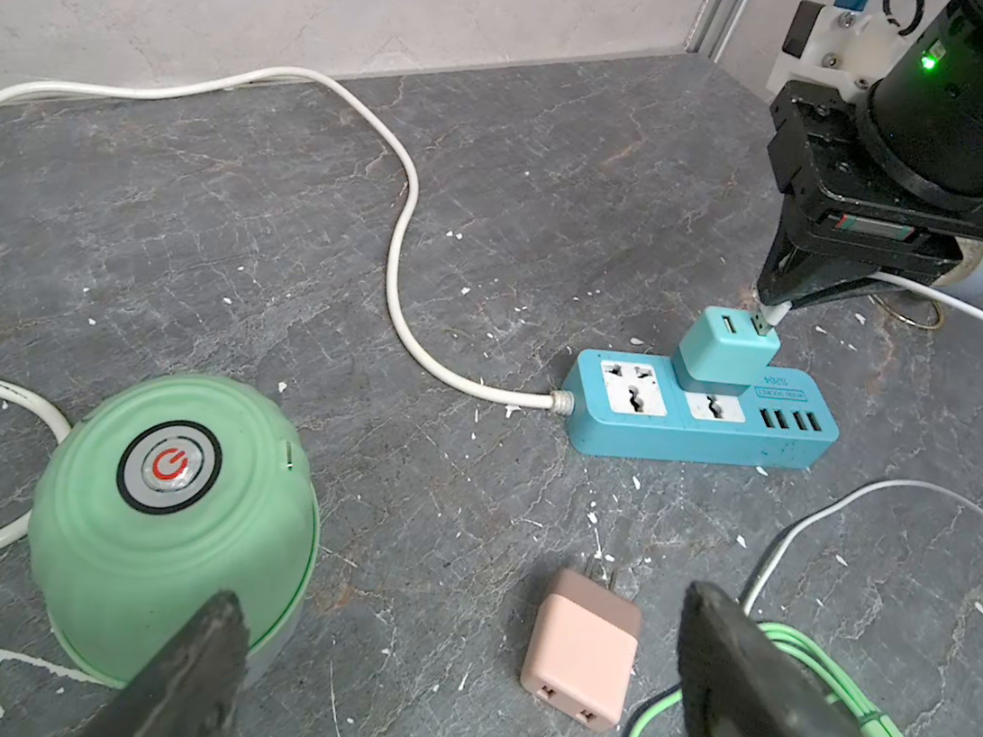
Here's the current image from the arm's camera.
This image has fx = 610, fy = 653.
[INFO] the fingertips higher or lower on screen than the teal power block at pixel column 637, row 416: lower
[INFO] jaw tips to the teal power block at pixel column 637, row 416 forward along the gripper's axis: 0.21 meters
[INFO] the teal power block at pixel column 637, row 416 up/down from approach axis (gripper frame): down: 0.13 meters
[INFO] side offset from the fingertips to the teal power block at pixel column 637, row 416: right: 0.10 meters
